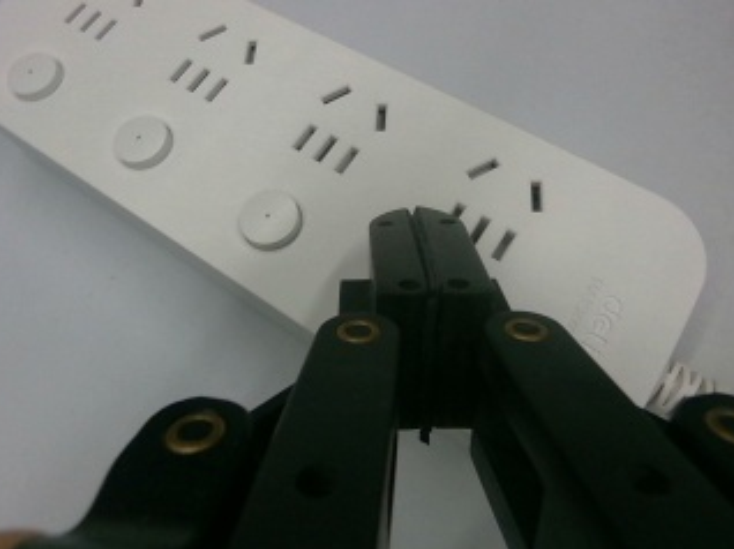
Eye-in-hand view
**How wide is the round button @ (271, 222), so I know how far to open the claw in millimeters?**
15 millimeters

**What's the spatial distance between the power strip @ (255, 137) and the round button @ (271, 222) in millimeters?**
25 millimeters

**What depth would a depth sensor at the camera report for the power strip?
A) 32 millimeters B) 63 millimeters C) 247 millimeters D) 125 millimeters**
D)

